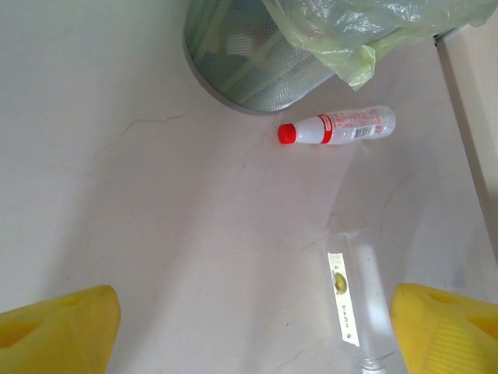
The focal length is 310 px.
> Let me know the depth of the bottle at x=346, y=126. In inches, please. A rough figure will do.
Roughly 19 inches.
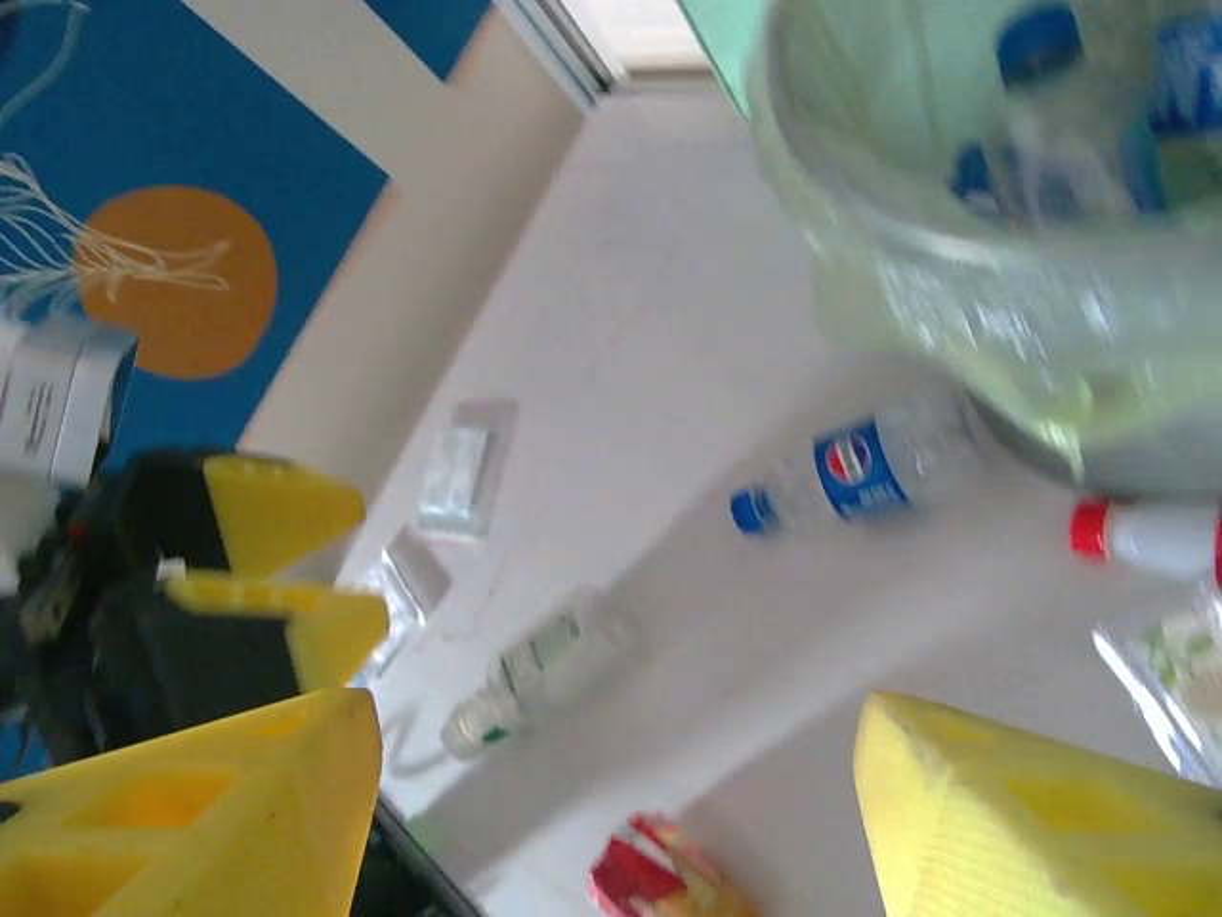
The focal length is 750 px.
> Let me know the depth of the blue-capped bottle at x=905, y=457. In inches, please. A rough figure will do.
Roughly 17 inches.
